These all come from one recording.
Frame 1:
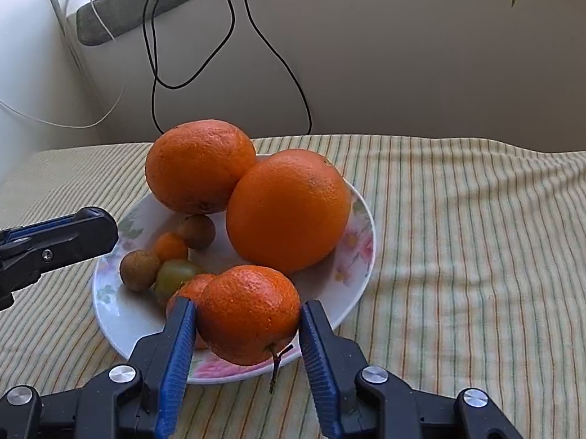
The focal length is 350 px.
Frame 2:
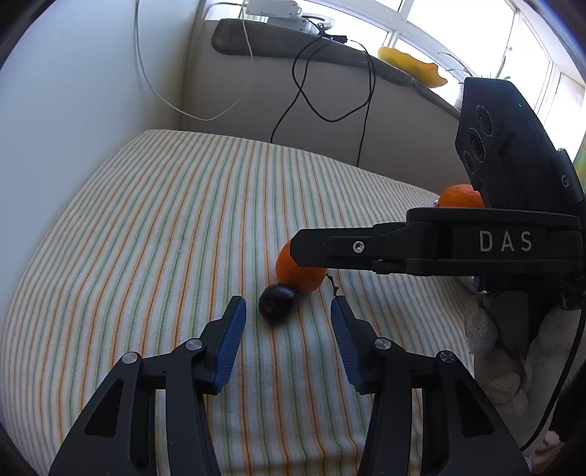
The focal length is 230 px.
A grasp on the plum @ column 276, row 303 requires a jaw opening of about 2 cm.
